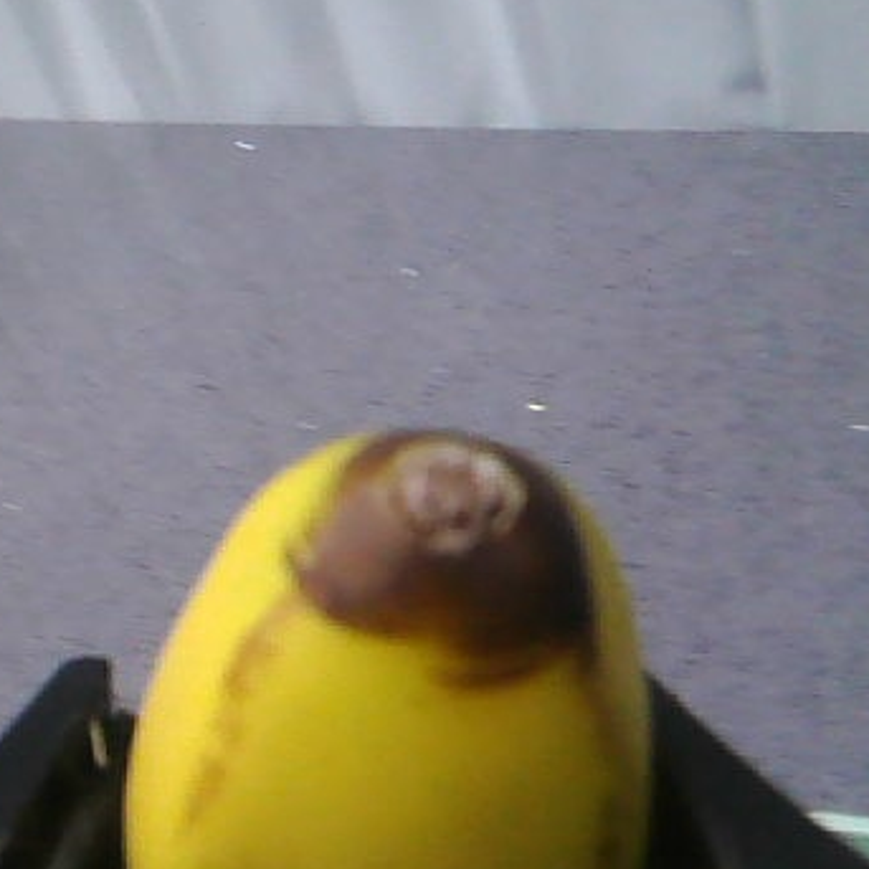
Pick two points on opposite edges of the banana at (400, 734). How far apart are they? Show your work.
Real size ~ 3.5 cm
Edge pixels: (135, 734), (649, 734)
Size in pixels = 649 - 135 = 514 px
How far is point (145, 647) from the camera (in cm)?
49.6
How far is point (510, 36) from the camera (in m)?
0.688
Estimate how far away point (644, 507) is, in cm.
46.3
